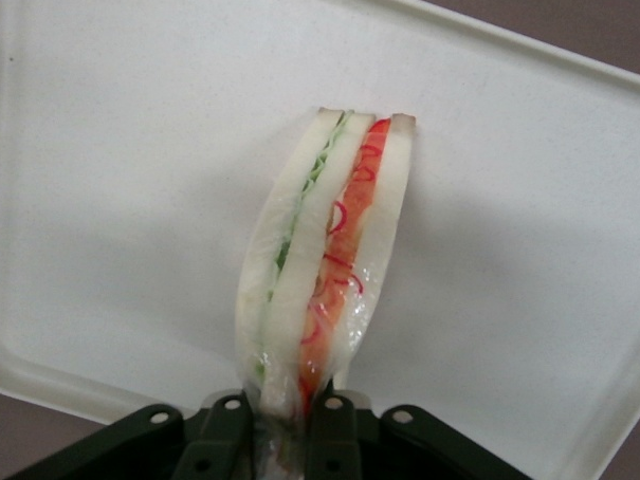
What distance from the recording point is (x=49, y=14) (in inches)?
7.65

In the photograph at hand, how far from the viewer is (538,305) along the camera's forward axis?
214 millimetres

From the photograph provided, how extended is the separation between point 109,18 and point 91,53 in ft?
0.06

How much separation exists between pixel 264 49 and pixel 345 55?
0.123ft

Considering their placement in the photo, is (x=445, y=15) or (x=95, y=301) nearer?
(x=445, y=15)

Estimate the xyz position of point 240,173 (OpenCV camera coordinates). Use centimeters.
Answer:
(-4.0, -3.3, 20.9)

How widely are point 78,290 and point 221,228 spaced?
0.10 metres

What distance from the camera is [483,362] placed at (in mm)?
227

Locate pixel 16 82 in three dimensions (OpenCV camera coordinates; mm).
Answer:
(-150, -78, 204)

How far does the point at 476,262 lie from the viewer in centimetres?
21.1

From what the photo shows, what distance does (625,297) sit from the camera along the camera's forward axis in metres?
0.21

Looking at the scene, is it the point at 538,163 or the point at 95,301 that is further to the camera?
the point at 95,301

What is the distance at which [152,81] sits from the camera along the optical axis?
0.20 metres

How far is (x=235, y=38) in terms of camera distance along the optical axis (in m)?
0.19

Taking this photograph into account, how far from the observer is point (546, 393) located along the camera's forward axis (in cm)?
22.9

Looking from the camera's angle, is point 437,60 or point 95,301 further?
point 95,301

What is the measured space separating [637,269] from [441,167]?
114mm

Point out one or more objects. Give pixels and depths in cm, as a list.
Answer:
- sandwich (325, 255): 14.0 cm
